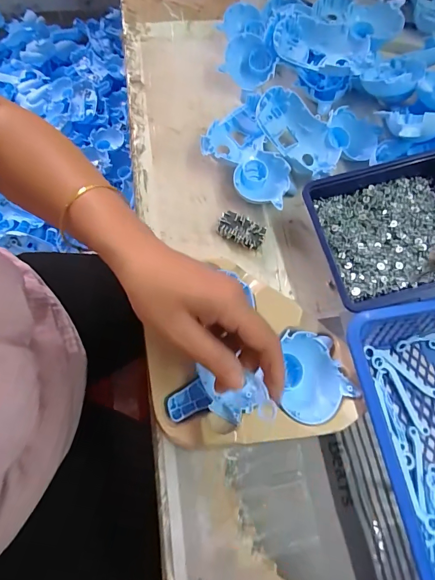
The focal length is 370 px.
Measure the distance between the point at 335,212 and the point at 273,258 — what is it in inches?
3.33

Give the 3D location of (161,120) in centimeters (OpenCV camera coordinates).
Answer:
(-7.5, -22.9, 45.9)

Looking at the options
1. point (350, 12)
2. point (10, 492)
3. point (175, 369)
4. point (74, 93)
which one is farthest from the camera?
point (74, 93)

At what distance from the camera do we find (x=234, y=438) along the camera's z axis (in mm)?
307

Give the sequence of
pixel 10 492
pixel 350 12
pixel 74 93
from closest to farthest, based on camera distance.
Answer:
1. pixel 10 492
2. pixel 350 12
3. pixel 74 93

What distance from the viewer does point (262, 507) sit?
1.138ft

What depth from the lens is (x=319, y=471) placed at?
0.355 m

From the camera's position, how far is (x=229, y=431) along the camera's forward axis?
1.011 feet

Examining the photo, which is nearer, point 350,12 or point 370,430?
point 370,430

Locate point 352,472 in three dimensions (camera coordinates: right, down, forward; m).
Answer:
(0.122, 0.159, 0.360)

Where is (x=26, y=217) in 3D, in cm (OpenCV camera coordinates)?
(-40.8, -16.0, 76.9)

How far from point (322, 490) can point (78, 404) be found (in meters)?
0.273

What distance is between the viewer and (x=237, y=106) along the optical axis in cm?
45.4

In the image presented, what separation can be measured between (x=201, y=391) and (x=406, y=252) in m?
0.249

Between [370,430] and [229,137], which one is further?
[229,137]

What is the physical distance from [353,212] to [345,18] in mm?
264

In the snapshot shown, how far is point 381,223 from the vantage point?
0.387 m

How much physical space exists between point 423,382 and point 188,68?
48.6 cm

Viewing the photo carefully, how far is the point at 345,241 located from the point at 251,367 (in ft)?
0.622

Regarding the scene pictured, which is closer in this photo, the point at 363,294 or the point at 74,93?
the point at 363,294

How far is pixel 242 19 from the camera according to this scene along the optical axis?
0.486 meters

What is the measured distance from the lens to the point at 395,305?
0.335 meters

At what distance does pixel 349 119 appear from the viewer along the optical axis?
446 millimetres
